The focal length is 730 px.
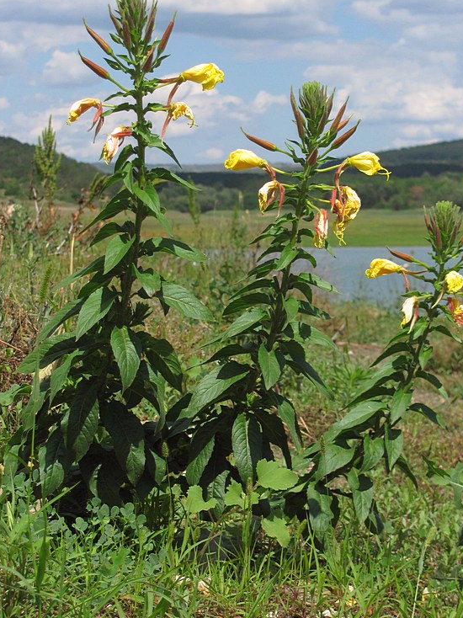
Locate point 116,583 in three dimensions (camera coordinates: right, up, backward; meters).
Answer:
(-0.35, -0.84, -2.28)

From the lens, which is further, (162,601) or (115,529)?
(115,529)

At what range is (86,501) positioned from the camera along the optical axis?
293cm

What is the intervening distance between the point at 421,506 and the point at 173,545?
68.5 inches

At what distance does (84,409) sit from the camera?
264cm

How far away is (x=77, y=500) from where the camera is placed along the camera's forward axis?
9.67 ft

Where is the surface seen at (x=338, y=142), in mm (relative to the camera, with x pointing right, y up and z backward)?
(380, 588, -2565)

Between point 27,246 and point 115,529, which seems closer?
point 115,529

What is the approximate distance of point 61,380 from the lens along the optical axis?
254 centimetres

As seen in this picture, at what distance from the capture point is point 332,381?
5.29m

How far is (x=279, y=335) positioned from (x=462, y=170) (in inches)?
1936

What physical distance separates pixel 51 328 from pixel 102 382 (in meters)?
0.27

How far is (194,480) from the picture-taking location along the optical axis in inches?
105

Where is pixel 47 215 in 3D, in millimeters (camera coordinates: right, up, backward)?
(-1780, 902, -7119)

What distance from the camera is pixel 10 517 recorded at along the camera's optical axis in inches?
95.2

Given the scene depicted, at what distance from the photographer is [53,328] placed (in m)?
2.69

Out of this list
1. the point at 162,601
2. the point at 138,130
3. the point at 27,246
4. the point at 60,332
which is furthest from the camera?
the point at 27,246

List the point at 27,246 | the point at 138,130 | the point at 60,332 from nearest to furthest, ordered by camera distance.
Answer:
the point at 138,130
the point at 60,332
the point at 27,246

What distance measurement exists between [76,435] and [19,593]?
1.78 feet

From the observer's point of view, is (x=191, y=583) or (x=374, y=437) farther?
(x=374, y=437)

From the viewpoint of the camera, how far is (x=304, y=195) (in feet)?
8.60

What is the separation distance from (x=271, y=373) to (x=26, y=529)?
93 cm

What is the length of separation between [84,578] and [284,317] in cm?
113
